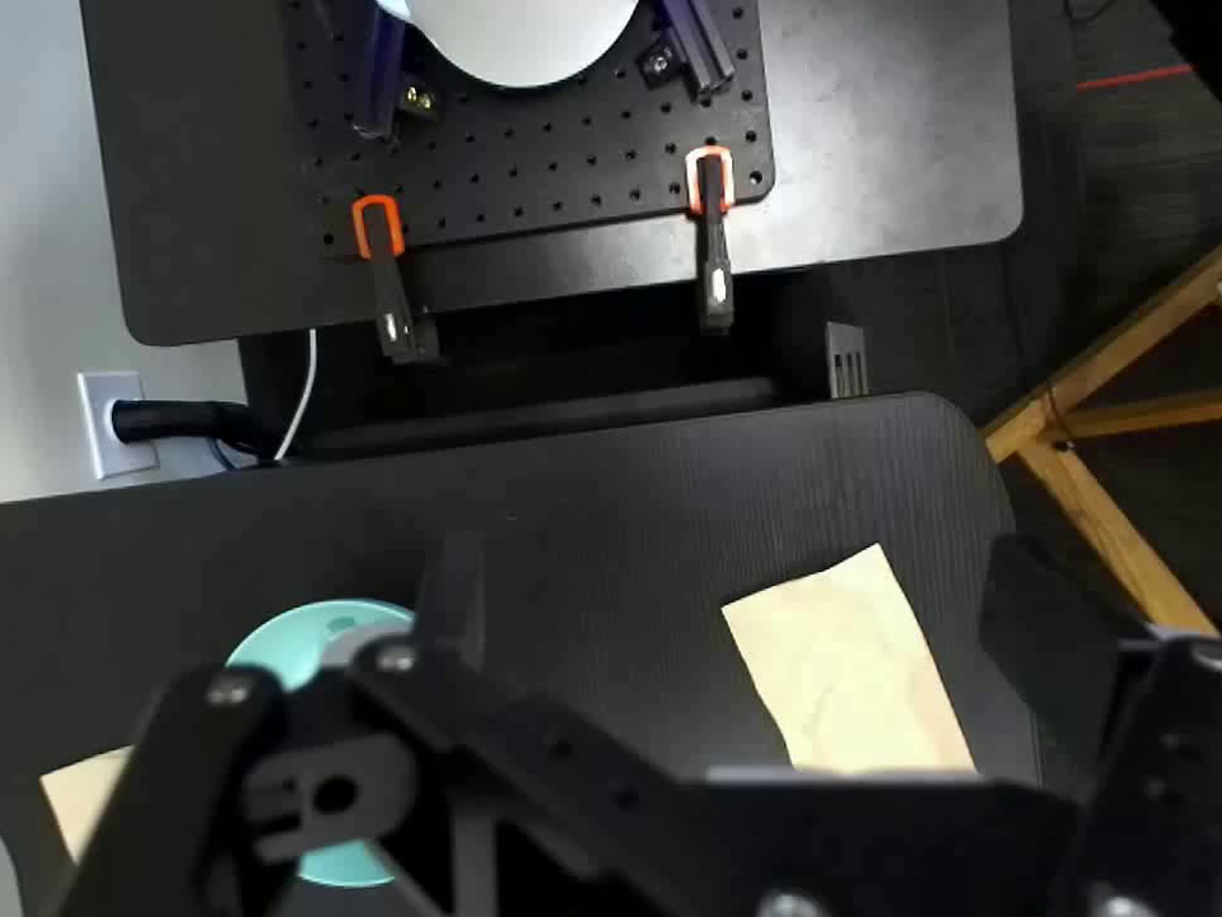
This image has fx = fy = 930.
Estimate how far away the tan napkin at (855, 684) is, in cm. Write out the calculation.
Physical span ≈ 10.5 cm
Edge pixels: (774, 718), (931, 654)
Span in pixels = √((931 − 774)² + (718 − 654)²) = 170 px
Distance from the camera = focal length × physical span / span in pixels = 930 × 10.5 / 170 = 57.4 cm
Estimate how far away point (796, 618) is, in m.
0.588
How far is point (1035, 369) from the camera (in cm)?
145.4
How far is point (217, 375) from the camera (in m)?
1.383
